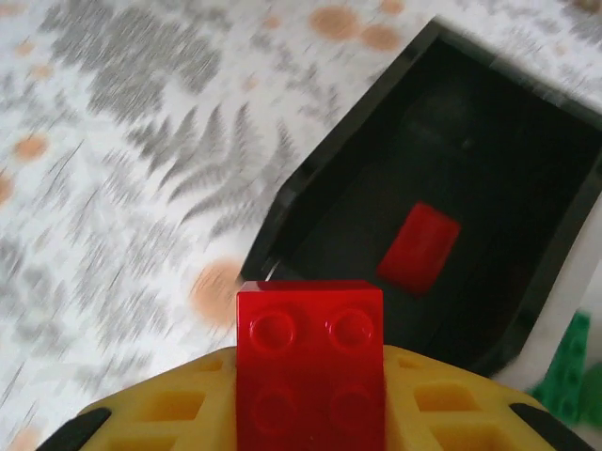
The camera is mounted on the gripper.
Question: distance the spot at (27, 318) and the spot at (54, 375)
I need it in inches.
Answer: 1.5in

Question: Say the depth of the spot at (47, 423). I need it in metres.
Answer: 0.198m

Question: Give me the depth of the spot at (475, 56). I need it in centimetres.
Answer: 19.8cm

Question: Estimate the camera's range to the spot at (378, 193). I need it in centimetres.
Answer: 25.0cm

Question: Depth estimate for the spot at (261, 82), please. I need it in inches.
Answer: 11.1in

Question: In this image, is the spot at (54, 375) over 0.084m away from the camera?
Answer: yes

